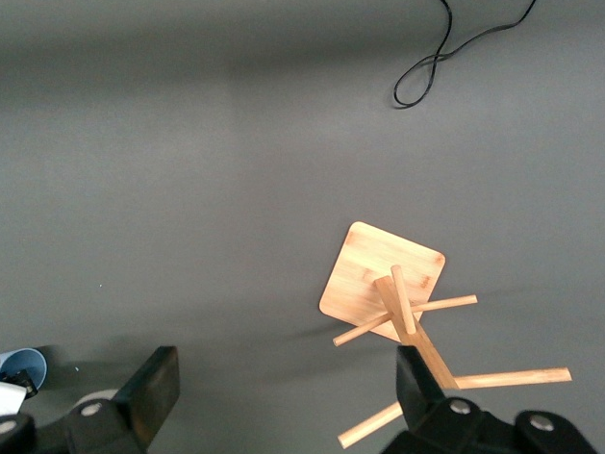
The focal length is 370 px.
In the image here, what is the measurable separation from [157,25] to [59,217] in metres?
0.353

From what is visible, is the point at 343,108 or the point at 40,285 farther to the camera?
the point at 40,285

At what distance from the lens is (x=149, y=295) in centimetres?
63.0

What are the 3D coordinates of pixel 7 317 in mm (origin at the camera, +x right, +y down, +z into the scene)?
(-516, 159, 647)

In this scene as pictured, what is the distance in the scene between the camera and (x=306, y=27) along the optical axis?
568mm

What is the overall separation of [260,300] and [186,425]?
26.9cm

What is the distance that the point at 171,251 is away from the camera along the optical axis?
619 mm

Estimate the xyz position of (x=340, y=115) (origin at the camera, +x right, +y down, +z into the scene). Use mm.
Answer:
(58, -173, 580)

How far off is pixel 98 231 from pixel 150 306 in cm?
15.3

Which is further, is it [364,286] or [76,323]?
[76,323]

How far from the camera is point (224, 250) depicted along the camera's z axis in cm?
61.4

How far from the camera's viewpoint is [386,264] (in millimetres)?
592

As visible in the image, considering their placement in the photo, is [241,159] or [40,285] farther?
[40,285]

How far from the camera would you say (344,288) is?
0.601 metres

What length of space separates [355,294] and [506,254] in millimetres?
251

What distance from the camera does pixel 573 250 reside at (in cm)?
58.8

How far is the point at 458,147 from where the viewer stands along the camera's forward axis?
1.894 feet

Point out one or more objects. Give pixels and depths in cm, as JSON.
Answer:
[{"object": "cup", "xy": [18, 365], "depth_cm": 62.2}]
